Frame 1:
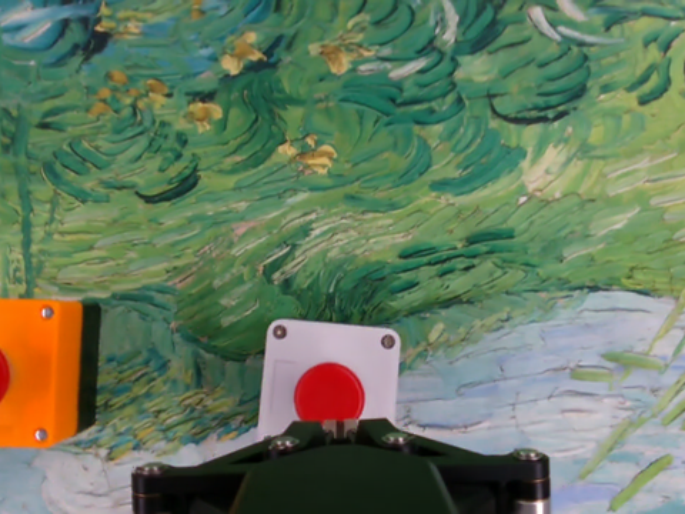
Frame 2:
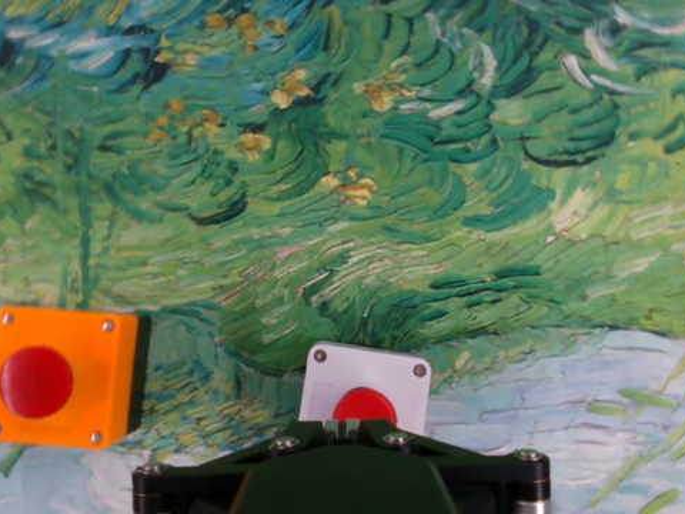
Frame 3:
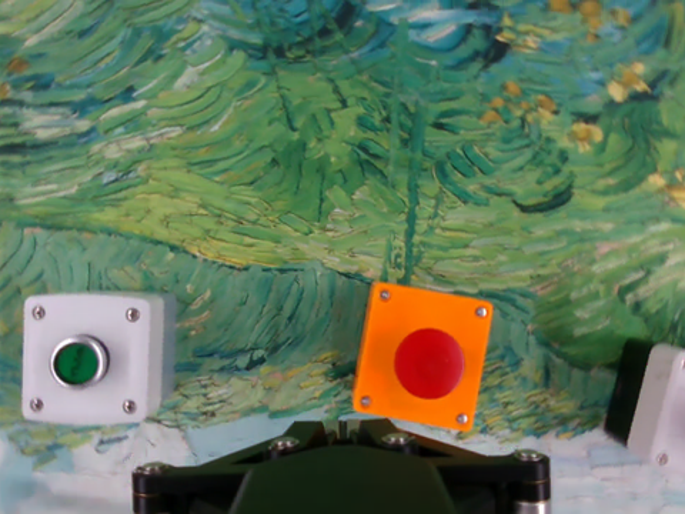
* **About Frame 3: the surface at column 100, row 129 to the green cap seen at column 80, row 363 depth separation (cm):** 8.0
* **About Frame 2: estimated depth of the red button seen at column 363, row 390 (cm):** 34.4
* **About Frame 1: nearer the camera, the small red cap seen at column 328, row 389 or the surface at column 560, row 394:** small red cap seen at column 328, row 389
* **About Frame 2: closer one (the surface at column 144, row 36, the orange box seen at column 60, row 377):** orange box seen at column 60, row 377
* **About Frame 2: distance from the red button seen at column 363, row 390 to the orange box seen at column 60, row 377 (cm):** 16.6
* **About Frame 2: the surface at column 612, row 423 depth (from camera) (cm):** 43.2
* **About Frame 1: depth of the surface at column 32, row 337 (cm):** 34.4
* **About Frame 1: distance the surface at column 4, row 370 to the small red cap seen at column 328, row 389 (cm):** 16.3
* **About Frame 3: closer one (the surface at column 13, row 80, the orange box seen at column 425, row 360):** orange box seen at column 425, row 360
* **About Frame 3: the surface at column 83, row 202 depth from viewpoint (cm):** 44.0
